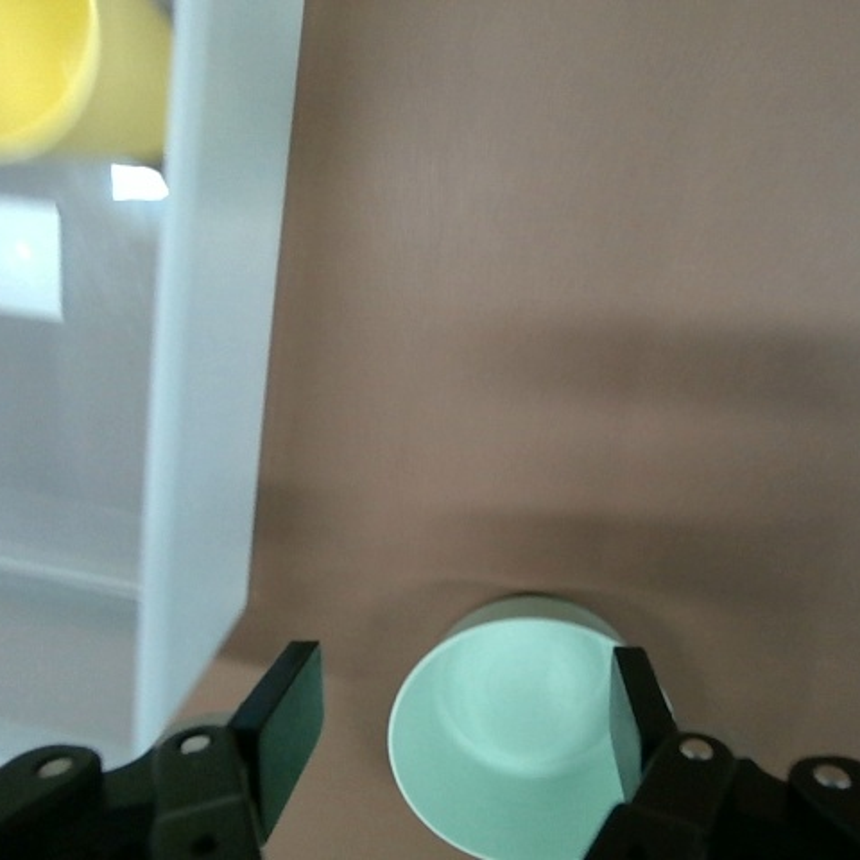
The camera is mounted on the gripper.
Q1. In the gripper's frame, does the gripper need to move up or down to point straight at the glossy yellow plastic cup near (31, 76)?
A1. Move up.

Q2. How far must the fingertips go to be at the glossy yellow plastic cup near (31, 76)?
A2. Something like 275 mm.

